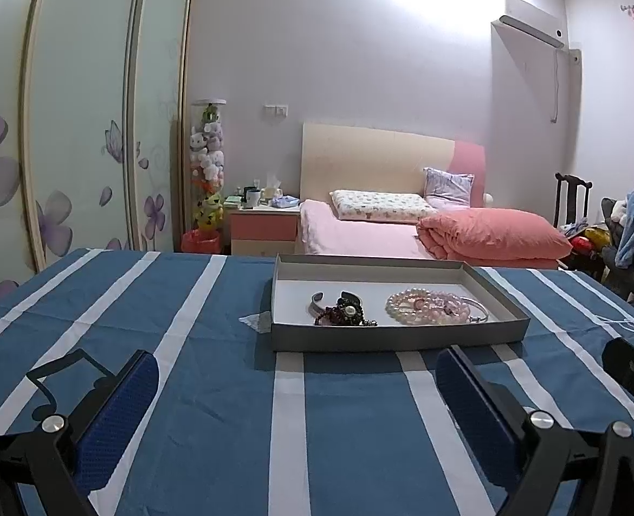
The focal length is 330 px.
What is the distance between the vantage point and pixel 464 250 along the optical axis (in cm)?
135.0

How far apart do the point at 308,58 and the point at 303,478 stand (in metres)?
2.532

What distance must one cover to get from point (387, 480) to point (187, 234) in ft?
7.112

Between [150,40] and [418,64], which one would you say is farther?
[418,64]

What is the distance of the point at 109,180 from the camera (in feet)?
4.241

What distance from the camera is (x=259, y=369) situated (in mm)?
318

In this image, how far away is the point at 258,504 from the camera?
0.178 m

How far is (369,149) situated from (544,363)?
2223 mm

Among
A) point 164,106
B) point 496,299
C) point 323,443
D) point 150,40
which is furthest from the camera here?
point 164,106

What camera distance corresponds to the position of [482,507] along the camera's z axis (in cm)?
17.1

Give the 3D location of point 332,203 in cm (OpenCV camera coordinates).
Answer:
(11.4, -39.8, 241.6)

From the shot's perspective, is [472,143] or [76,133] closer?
[76,133]

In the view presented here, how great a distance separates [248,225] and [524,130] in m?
2.546

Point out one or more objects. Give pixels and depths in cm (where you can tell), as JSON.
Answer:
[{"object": "desk", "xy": [212, 424], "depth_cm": 24.2}, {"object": "shallow grey tray", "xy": [399, 336], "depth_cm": 35.1}, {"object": "silver cuff", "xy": [317, 299], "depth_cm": 45.9}, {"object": "thin silver bangle", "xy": [477, 310]}, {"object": "folded coral quilt", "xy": [493, 235], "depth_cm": 134.6}, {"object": "bed", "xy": [369, 239], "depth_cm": 176.5}]

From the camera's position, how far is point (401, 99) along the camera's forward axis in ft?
7.570

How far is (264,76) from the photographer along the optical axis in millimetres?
2165

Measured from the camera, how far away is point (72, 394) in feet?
0.761

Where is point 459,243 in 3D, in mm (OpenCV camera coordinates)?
(618, -62, 1356)
